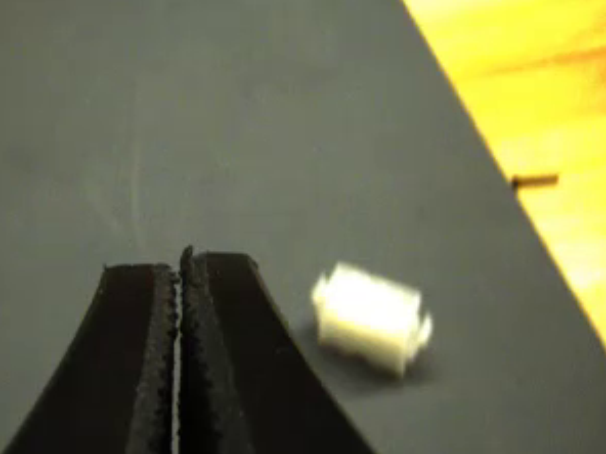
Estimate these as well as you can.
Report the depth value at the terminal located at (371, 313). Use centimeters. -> 27.7
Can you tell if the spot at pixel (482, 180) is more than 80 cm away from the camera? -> No
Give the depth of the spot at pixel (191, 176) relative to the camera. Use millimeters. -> 321
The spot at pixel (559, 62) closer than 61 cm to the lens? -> Yes
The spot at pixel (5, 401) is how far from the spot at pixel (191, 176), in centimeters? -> 7.7
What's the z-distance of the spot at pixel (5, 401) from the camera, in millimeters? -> 281
